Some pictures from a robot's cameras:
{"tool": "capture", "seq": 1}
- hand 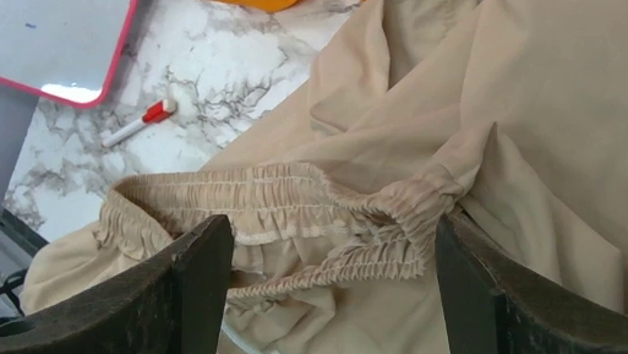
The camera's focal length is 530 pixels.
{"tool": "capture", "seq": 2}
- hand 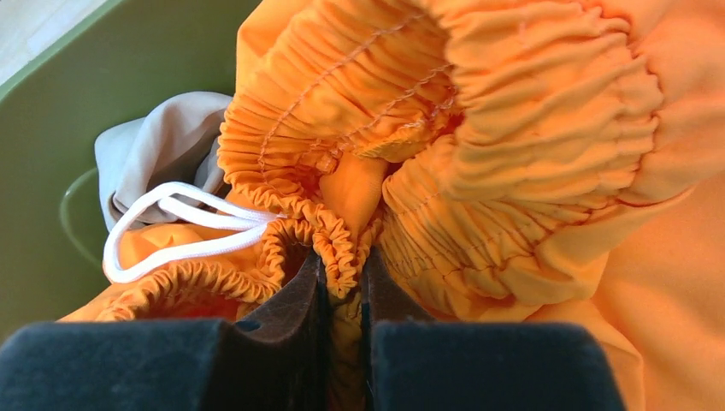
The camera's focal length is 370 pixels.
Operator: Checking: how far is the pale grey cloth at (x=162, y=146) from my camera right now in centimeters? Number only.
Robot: 15.6
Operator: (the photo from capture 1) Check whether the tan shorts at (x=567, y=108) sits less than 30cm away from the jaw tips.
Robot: Yes
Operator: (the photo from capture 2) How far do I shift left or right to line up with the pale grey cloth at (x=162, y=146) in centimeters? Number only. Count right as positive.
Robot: -8.0
